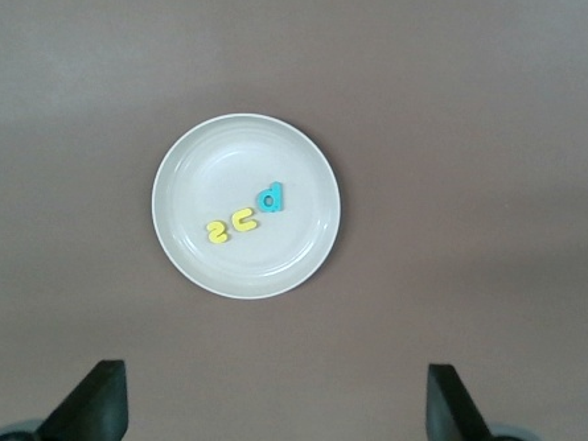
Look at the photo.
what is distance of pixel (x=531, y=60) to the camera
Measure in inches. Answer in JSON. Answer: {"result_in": 19.9}
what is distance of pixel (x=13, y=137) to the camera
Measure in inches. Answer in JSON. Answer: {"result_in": 22.4}
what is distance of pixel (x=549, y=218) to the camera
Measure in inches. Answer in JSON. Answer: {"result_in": 21.3}
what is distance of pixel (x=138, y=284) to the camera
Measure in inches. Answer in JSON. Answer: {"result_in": 23.5}
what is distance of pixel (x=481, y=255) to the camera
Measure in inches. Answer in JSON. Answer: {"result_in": 21.9}
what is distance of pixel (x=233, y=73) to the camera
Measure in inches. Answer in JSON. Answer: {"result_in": 21.0}
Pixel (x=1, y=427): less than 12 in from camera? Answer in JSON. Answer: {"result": false}
